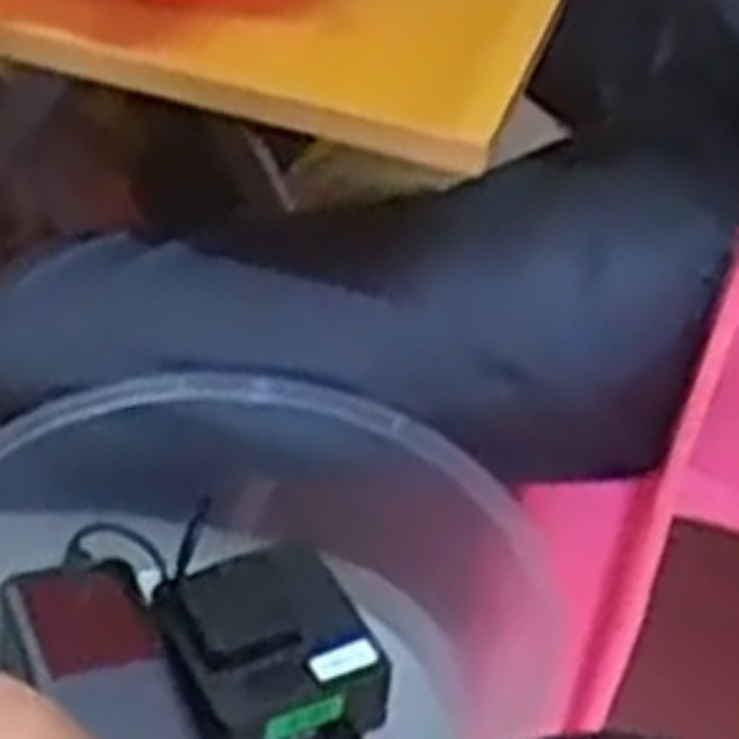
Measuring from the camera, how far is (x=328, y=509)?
0.821 meters

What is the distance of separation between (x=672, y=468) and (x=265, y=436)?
17.9cm

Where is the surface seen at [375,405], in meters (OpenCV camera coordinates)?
(0.002, 0.014, 0.725)

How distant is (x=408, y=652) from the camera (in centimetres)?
75.1

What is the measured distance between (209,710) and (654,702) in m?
0.518

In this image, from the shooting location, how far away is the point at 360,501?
81.4 centimetres

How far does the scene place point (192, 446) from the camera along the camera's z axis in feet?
2.465

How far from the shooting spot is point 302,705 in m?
0.692

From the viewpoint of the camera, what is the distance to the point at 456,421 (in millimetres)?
752

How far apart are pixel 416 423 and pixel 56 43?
213 millimetres

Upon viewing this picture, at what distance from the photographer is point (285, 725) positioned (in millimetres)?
692

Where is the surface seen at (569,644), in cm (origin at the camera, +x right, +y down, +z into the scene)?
(9.1, 12.6, 85.0)

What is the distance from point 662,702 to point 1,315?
22.40 inches

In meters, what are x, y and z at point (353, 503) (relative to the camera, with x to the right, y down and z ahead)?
(-0.008, 0.061, 0.818)

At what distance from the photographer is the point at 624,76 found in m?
0.972

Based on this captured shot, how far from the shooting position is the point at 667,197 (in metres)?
0.801

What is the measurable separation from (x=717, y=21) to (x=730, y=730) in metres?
0.461

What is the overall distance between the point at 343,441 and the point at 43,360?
0.128 metres
